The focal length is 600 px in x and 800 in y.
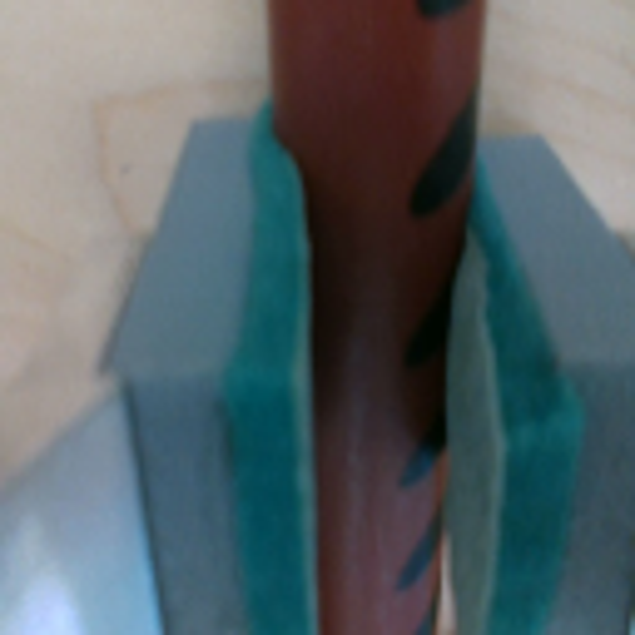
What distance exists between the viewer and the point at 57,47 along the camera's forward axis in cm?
9.4

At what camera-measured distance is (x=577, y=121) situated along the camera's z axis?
9.3cm

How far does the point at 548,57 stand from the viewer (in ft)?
0.292

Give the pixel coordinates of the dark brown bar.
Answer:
(369,300)

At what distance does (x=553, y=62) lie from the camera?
0.294 ft

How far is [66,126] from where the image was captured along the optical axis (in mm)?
97

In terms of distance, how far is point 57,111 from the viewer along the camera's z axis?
9.7 cm

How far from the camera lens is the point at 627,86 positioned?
0.091 metres
